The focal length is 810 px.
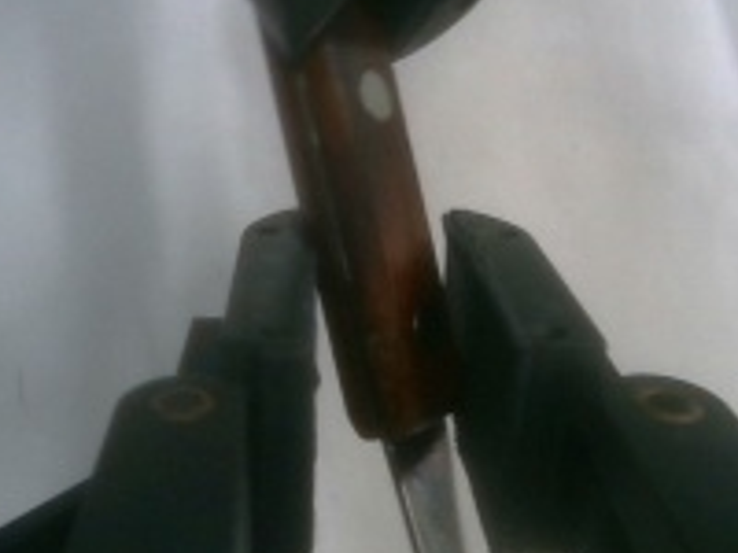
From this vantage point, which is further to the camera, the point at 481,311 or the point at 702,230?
the point at 702,230

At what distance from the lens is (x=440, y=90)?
0.167 m

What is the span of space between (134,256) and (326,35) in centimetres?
5.4

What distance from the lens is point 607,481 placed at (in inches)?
2.58

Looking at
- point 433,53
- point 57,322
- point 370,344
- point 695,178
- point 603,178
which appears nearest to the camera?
point 370,344

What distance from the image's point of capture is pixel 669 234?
0.199 metres

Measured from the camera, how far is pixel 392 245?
0.252ft

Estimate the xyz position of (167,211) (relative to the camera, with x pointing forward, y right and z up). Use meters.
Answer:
(0.128, -0.033, 0.010)

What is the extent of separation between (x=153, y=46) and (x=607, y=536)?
0.105 m

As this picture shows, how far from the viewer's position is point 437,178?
0.530 feet

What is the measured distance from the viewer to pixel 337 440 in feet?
0.448

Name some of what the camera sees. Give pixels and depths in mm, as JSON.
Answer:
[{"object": "handle", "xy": [359, 149], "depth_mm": 78}, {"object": "steel blade", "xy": [433, 514], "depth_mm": 84}]

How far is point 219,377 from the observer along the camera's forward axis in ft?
0.228

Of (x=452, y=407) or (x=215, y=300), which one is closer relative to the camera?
(x=452, y=407)

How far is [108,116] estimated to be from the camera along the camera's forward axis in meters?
0.125

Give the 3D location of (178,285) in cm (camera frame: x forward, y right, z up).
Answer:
(12.6, -3.0, -0.1)

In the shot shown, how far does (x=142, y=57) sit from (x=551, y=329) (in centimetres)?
8.9

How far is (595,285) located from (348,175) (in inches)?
4.65
